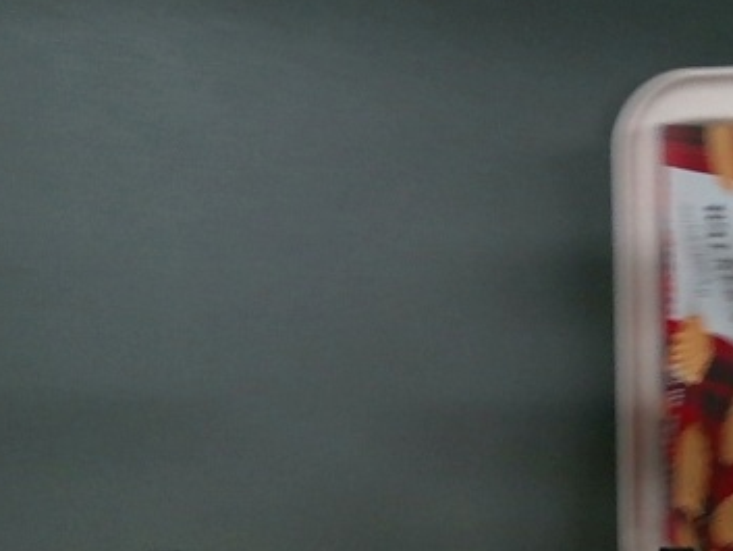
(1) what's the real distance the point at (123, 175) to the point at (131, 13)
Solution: 7.3 centimetres
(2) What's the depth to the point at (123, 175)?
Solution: 39.2 centimetres
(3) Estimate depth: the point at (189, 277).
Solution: 39.6 centimetres
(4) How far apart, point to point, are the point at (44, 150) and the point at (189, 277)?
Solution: 8.6 centimetres
